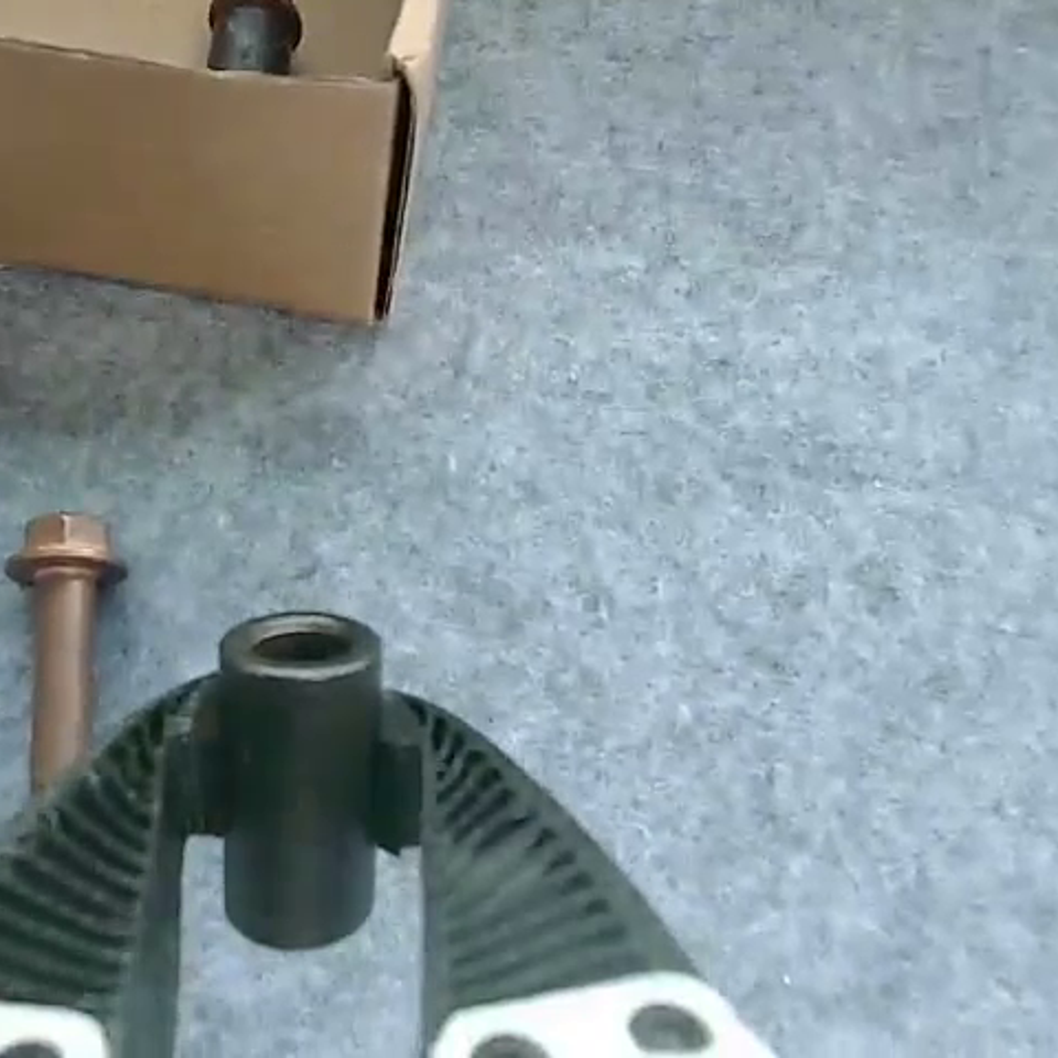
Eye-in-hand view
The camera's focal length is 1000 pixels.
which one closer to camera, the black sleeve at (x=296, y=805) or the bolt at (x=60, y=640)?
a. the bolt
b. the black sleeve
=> b
